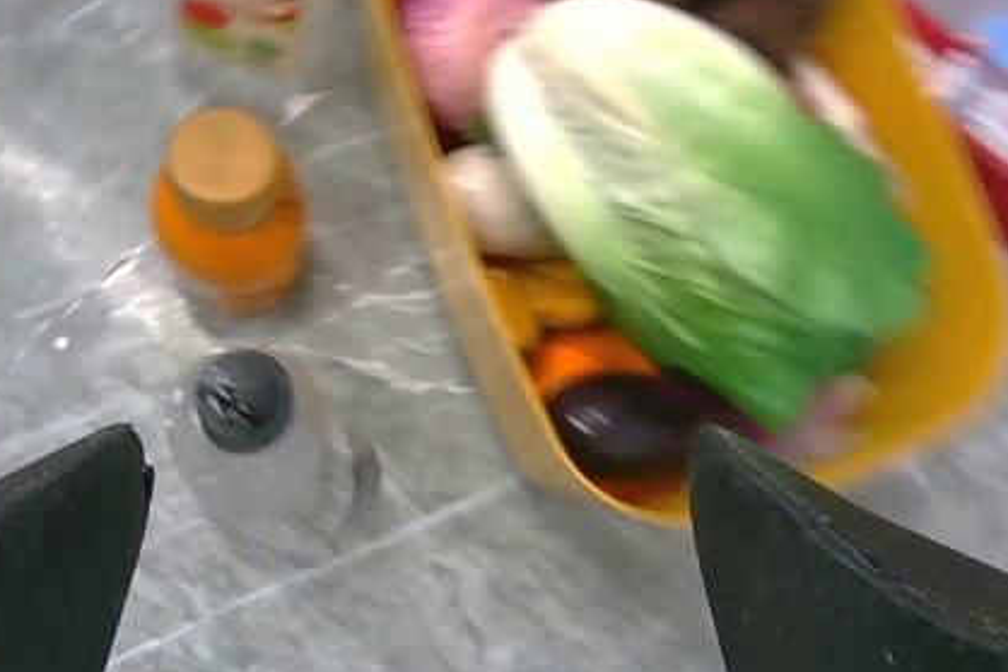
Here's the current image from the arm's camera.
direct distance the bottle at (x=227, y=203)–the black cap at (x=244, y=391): 3.2 in.
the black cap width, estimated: 1.2 in.
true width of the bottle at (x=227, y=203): 2.3 in.
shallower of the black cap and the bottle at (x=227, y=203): The black cap.
